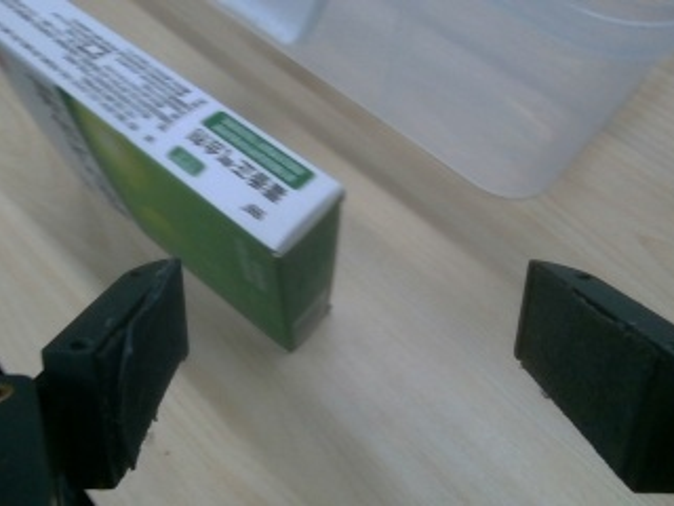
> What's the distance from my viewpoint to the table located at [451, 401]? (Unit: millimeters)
191 mm
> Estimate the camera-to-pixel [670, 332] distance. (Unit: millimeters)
71 mm
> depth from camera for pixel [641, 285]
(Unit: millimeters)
226 mm
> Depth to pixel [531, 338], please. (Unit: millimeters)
97 mm
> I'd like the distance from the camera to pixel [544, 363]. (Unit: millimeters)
93 mm
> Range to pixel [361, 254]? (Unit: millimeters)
220 mm
